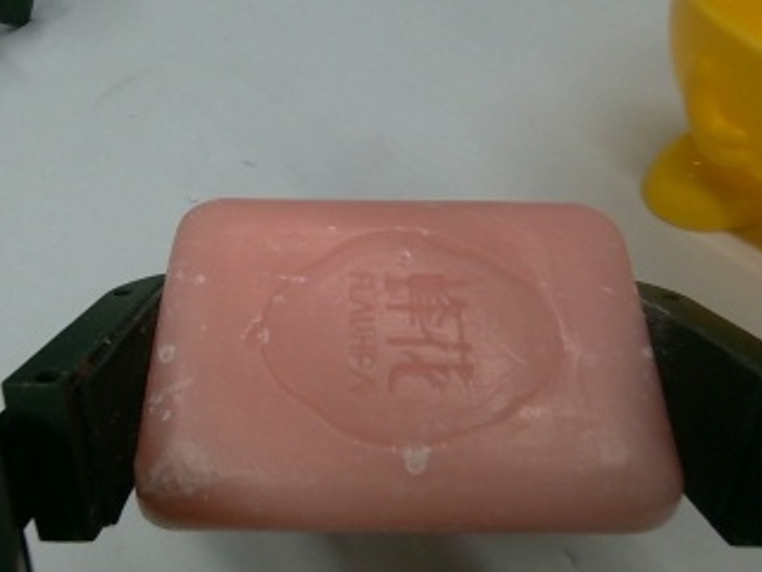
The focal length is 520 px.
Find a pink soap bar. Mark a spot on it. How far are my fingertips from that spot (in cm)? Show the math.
Where the fingertips would meet: at (385, 315), depth ≈ 11.2 cm
Pink soap bar: at (403, 375), depth ≈ 7.1 cm
Forward = object depth - fingertip depth = 7.1 - 11.2 = -4.1 cm
Right of the fingertips ≈ -0.1 cm
Down from the fingertips ≈ 0.6 cm
Distance = sqrt(forward^2 + right^2 + down^2) = sqrt((-4.1)^2 + (-0.1)^2 + 0.6^2) = 4.1 cm
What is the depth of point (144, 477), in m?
0.067
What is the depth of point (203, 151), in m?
0.179
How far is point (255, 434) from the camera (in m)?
0.068
